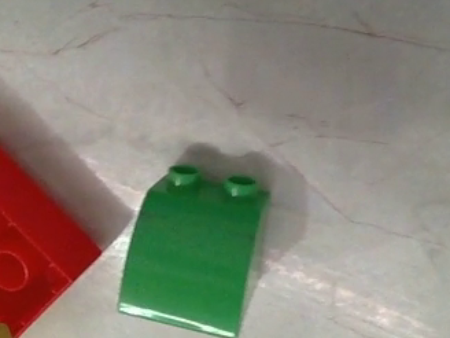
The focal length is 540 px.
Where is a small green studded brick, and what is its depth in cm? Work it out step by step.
Position in the image: (192, 258)
Edge pixels: (177, 326), (210, 181)
Span in the image = sqrt((210 - 177)^2 + (326 - 181)^2) = 149 px
Physical span ≈ 3.9 cm
Distance from the camera = focal length * physical span / span in the image = 540 * 3.9 / 149 = 14.1 cm
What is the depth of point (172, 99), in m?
0.15
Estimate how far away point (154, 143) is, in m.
0.16
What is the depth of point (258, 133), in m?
0.15
